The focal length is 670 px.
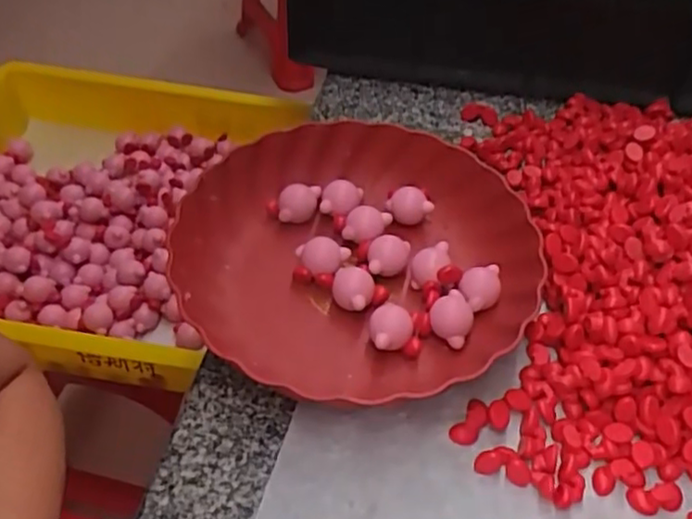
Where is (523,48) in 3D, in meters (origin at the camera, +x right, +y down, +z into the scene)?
(0.162, -0.192, 0.607)

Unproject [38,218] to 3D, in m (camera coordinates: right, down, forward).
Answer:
(-0.360, -0.048, 0.789)

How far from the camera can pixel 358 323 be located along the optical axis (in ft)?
1.50

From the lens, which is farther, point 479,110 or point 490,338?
point 479,110

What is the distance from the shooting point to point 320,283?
1.536 ft

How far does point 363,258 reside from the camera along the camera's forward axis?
487mm

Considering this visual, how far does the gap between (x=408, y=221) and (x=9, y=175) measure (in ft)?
1.95

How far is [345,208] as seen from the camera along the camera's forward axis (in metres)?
0.51

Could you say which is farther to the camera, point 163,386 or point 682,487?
point 163,386

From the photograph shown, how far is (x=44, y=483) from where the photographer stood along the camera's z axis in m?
0.30

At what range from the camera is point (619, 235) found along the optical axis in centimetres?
46.2

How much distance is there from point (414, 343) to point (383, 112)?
257 mm

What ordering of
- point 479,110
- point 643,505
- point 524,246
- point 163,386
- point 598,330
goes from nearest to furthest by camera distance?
point 643,505 → point 598,330 → point 524,246 → point 479,110 → point 163,386

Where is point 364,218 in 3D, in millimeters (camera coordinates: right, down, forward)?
(14, -31, 497)

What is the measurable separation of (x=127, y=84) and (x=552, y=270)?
2.226 feet

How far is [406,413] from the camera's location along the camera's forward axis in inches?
16.49

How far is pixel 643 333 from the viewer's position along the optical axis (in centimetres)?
41.4

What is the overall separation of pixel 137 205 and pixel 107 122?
219 mm

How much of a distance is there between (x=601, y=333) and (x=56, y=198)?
68.4cm

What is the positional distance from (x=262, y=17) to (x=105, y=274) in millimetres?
1470

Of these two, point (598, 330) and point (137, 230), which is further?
point (137, 230)

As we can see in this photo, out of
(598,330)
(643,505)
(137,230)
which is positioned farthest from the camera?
(137,230)

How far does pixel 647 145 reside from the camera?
52.4 cm
